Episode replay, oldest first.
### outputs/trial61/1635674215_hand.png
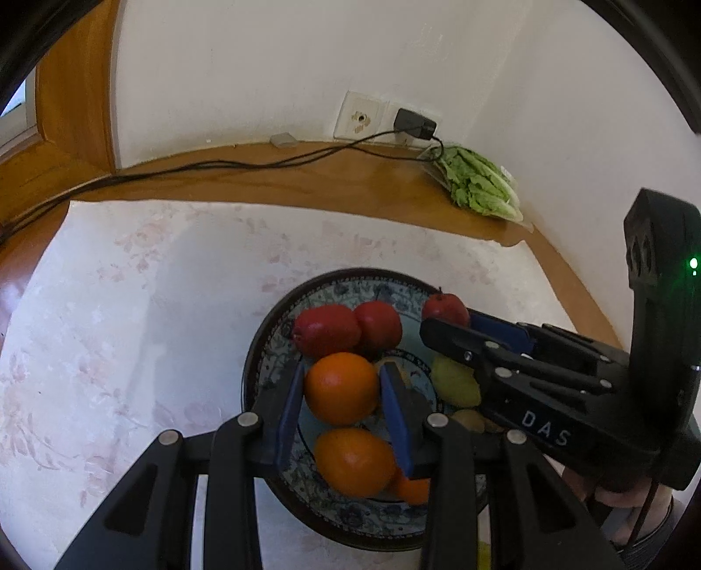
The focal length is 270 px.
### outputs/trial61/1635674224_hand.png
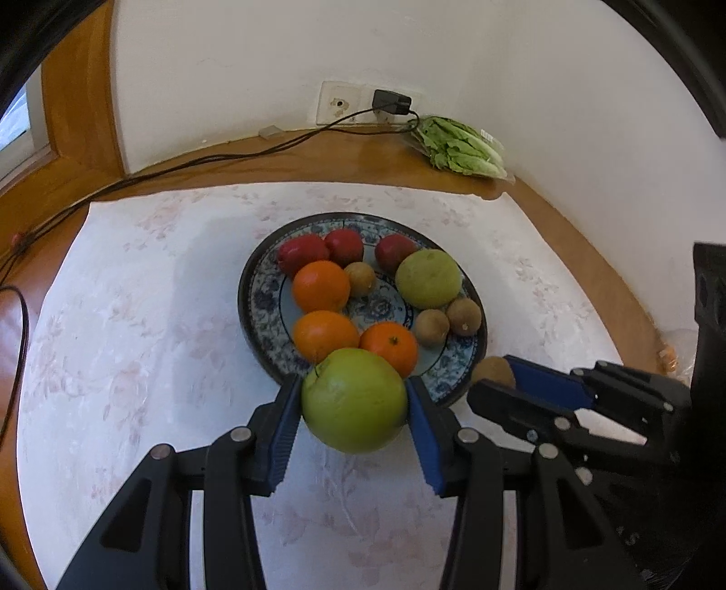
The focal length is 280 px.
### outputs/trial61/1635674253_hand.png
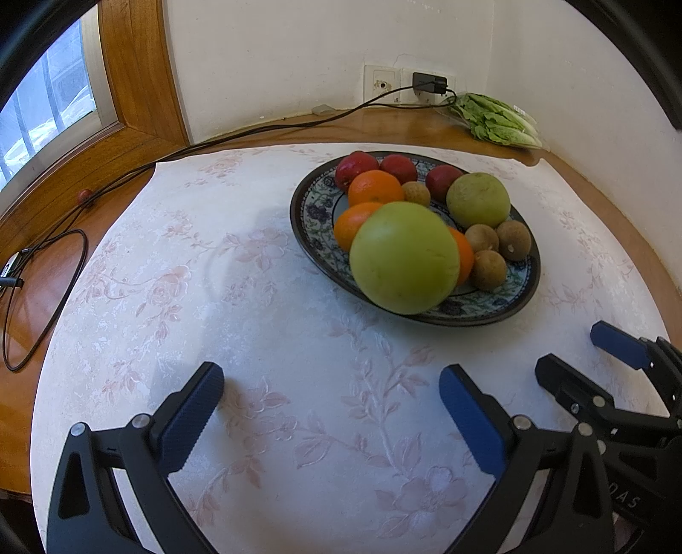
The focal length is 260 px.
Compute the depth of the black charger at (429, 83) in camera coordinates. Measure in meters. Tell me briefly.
0.364 m or so.
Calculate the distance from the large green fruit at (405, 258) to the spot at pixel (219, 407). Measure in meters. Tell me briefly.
It comes to 0.101 m.
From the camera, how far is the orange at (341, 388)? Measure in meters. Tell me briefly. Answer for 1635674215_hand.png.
Estimated at 0.110 m.
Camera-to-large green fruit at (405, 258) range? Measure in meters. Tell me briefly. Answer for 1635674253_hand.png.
It's roughly 0.085 m from the lens.
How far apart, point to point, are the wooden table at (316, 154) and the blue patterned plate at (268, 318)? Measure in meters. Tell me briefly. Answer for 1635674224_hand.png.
About 0.296 m, straight-line.
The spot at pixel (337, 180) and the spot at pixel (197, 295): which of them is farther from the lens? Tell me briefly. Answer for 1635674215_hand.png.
The spot at pixel (337, 180).
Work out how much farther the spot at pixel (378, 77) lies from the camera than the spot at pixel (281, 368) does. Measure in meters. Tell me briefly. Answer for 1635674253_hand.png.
0.264 m farther.
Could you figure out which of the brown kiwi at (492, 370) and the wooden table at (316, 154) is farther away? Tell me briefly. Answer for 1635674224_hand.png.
That's the wooden table.
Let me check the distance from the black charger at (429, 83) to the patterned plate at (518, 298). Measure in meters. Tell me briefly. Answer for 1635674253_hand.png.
About 0.490 m apart.
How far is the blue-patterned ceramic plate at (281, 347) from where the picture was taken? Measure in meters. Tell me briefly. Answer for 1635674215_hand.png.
Looks like 0.141 m.
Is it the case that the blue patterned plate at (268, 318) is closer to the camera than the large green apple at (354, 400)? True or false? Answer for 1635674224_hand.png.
false
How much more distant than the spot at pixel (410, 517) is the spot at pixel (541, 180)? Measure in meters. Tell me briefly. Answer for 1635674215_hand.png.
Roughly 0.357 m farther from the camera.
